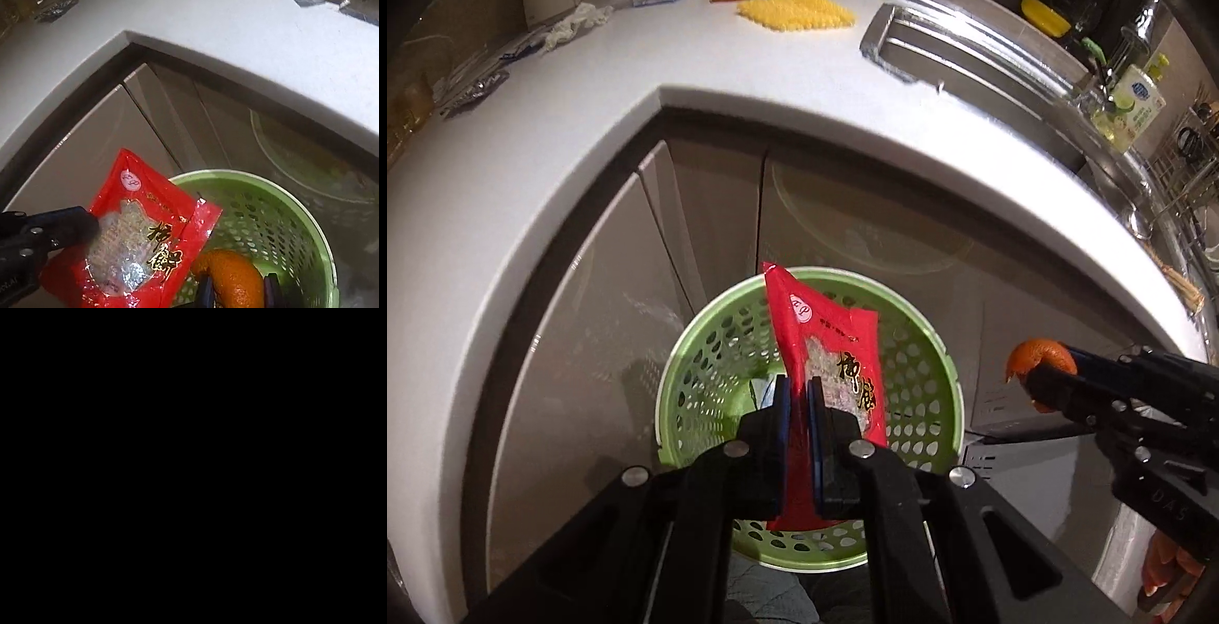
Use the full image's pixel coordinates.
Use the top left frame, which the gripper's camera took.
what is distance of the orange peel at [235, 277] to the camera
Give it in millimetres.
105 millimetres
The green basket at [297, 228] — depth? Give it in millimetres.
286 millimetres
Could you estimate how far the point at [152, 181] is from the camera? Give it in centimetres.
22.0 centimetres
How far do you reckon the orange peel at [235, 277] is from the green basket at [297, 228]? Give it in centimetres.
20.6 centimetres
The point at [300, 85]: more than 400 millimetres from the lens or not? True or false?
false
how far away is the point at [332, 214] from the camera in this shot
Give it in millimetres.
252 millimetres
